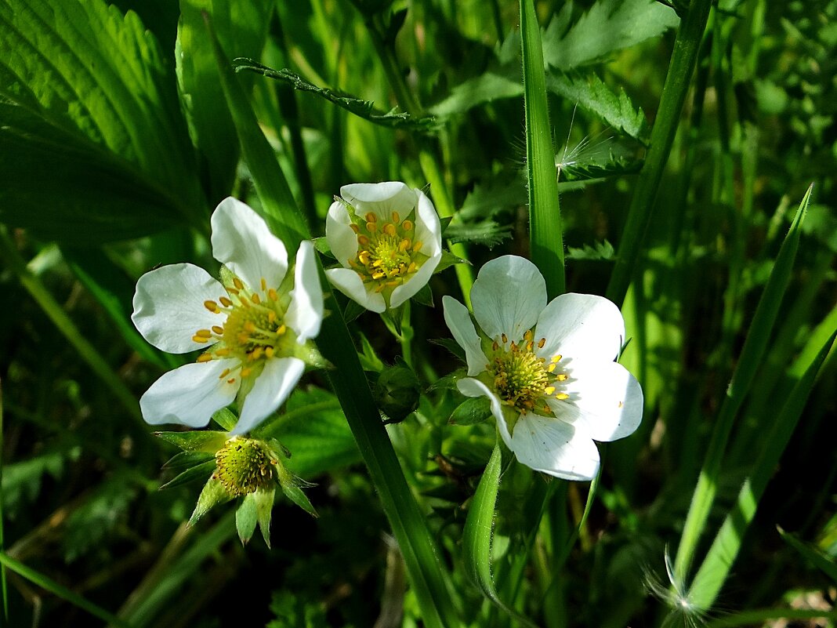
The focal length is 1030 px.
(1) Which of the white petal seen at (306,295) or the grass blade seen at (738,390) is the shorter distance from the camera?
Solution: The white petal.
(2) Does a 0.0082 m opening suffice to grasp the white flower seen at (230,323) across its width? (Y/N)
Solution: N.
(3) If I drew a straight line from the grass blade seen at (738,390) to the green sepal seen at (197,439), how long would it be?
Solution: Approximately 0.055 m.
(4) Determine the physical width of the cluster of stamens seen at (244,328).
Solution: Approximately 0.010 m.
(5) depth from camera for the green sepal seen at (197,439)
Solution: Approximately 0.102 m.
(6) How long is the small green leaflet seen at (342,99) in reality?
Solution: Approximately 0.021 m.
